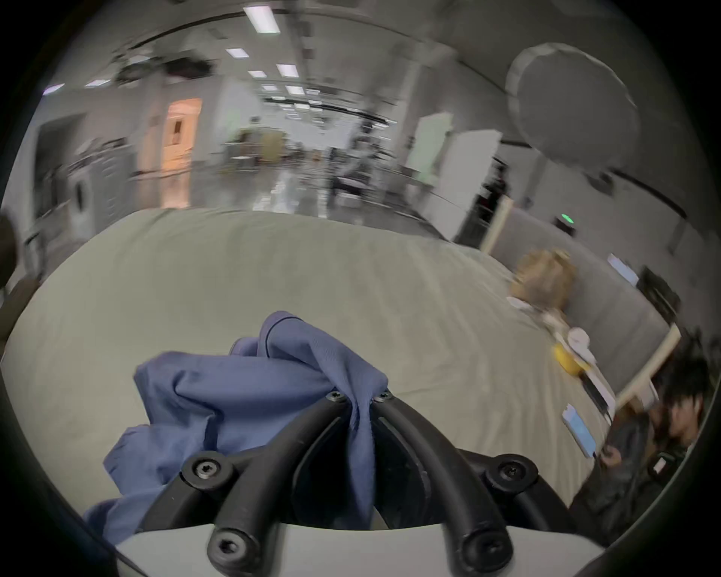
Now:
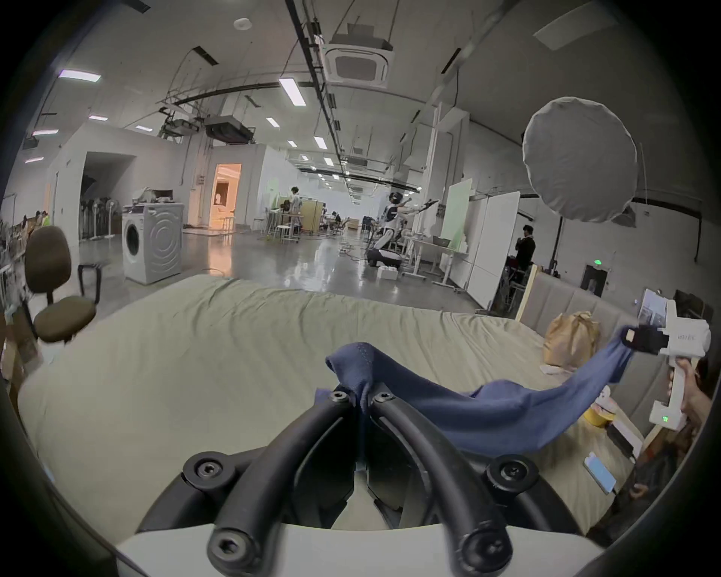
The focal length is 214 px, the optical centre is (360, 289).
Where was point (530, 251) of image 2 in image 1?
[501, 193]
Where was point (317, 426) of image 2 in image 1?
on the gripper
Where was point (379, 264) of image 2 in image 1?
[340, 192]
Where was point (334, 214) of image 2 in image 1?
[297, 145]
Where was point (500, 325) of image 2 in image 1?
[467, 255]
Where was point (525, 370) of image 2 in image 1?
[495, 305]
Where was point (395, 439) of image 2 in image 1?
on the gripper
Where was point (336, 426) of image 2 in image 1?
on the gripper
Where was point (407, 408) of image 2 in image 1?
on the gripper
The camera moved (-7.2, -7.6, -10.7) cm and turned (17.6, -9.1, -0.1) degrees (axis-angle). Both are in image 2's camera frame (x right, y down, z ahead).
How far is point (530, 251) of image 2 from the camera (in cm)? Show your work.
Same point in image 1: (501, 193)
Lens distortion: too large to triangulate
Estimated depth ~ 336.2 cm
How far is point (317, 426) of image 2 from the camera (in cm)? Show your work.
Same point in image 1: it moves with the camera, so can't triangulate
Estimated depth ~ 6.8 cm
